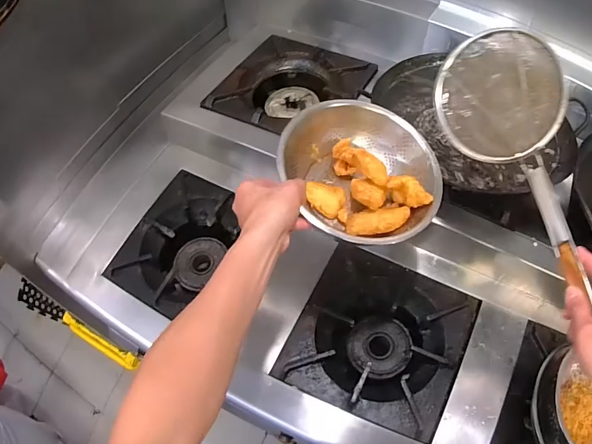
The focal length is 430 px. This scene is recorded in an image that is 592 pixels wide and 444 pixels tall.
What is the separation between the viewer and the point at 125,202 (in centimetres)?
91.2

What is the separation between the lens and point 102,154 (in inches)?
36.09

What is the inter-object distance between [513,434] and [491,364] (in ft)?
0.46

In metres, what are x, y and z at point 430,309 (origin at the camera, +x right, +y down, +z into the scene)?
(0.250, 0.164, 0.756)

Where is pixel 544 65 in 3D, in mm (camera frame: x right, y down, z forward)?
(317, -214, 462)

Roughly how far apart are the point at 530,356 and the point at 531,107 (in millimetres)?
475

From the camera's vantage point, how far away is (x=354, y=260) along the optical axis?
0.80m

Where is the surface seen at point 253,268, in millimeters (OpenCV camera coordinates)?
(-40, 43, 399)

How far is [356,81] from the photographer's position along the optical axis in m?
0.90

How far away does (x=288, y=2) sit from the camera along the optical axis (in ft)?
3.61

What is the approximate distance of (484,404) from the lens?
2.113 feet

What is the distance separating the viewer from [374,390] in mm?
670

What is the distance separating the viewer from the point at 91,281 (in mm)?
832

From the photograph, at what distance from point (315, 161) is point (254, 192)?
0.19 m

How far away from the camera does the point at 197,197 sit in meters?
0.89
